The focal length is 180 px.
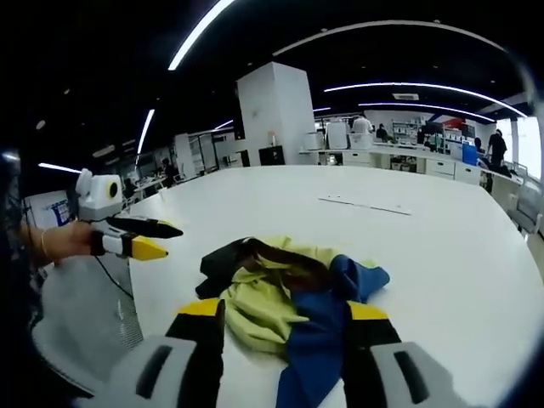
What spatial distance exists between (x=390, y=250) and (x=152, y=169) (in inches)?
256.10

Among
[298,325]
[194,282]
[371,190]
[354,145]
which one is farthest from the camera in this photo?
[354,145]

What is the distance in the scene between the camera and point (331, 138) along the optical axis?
87.69 inches

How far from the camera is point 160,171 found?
4.44 meters

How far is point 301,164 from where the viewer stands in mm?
2891

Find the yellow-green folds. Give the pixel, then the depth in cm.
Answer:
(254,310), 18.5 cm

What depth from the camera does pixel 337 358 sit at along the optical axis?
0.13 m

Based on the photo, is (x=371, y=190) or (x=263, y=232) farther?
(x=371, y=190)

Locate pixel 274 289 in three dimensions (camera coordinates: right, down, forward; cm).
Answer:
(-0.7, 9.7, 23.1)

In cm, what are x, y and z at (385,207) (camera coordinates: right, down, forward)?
(29.3, -3.0, 43.6)

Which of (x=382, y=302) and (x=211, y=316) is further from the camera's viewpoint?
(x=382, y=302)

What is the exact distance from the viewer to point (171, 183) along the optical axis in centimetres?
440.3

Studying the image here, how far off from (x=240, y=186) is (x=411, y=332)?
907 mm

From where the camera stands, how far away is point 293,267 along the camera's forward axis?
0.23 metres

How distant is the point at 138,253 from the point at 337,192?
0.59 m

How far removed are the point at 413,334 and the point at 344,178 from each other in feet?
2.46

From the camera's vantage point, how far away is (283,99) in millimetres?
2396

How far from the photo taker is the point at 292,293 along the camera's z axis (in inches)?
7.99
